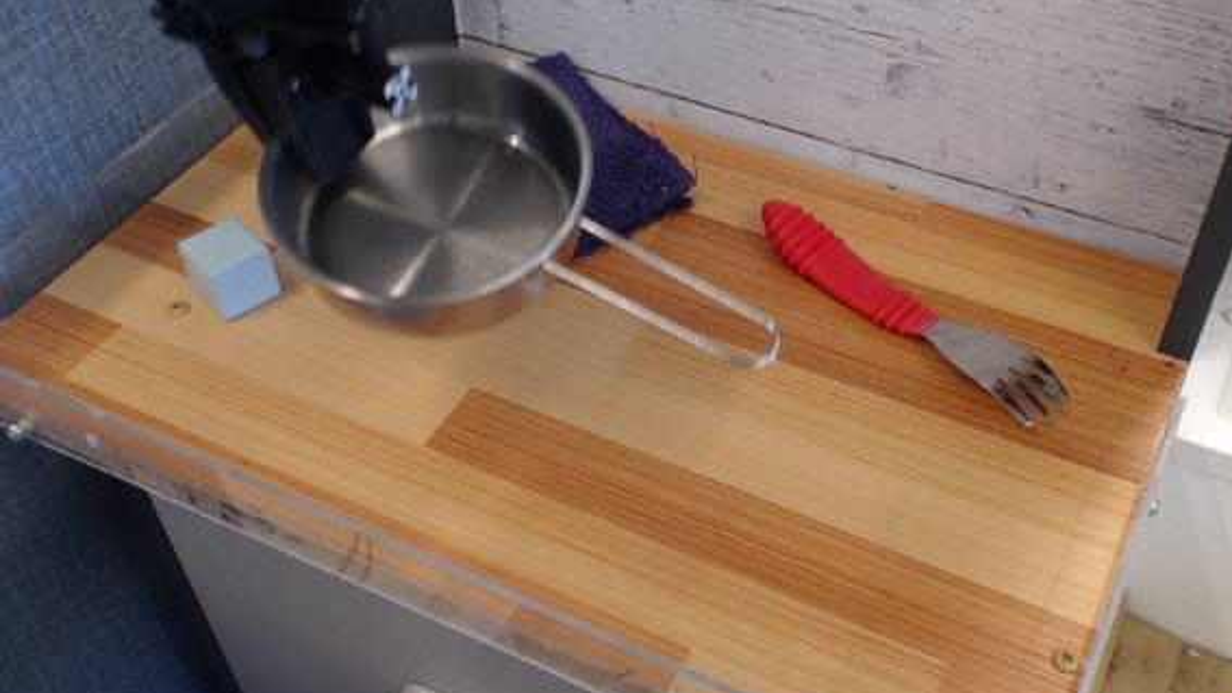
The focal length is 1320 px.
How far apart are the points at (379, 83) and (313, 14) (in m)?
0.025
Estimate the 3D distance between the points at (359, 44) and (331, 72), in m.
0.013
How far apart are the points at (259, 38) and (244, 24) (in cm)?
0.9
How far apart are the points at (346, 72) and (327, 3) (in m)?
0.023
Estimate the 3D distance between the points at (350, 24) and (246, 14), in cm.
3.7
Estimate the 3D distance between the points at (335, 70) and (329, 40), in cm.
1.0
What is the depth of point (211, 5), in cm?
37.2
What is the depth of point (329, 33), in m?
0.384
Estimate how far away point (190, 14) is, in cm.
40.4
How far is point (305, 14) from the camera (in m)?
0.360
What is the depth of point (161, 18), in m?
0.416
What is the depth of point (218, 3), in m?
0.372
